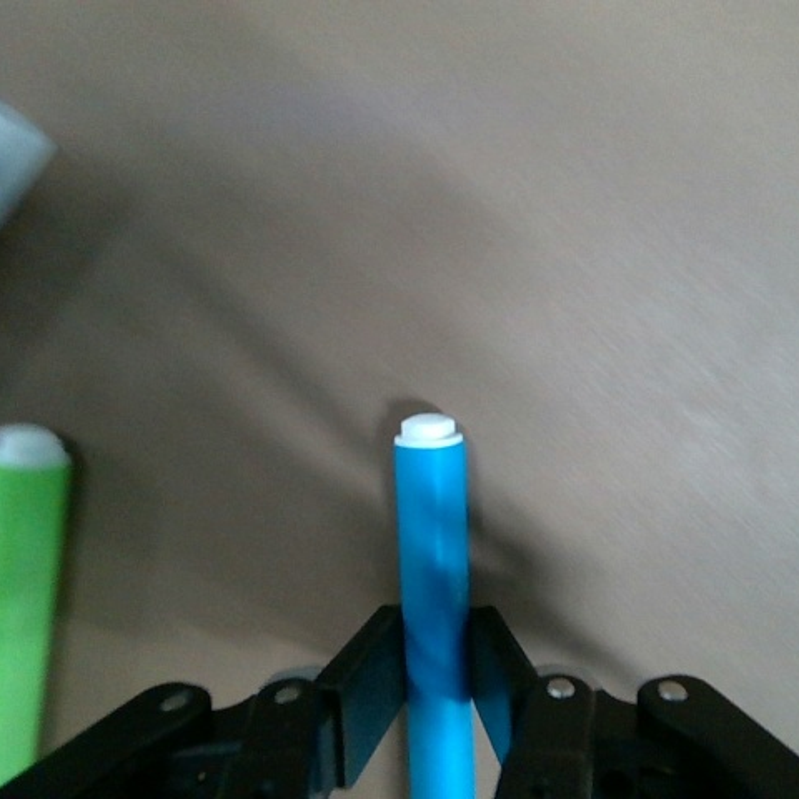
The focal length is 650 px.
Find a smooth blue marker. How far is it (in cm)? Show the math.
Location: (436, 583)
Endpoints: (401, 607), (468, 605)
Apparent span = √((468 − 401)² + (607 − 605)²) = 67 px
True span ≈ 1.5 cm
Depth = focal length × true span ÷ apparent span = 650 × 1.5 ÷ 67 = 14.6 cm
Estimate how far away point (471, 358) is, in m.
0.143
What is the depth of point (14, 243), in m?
0.135
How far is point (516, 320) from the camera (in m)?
0.142
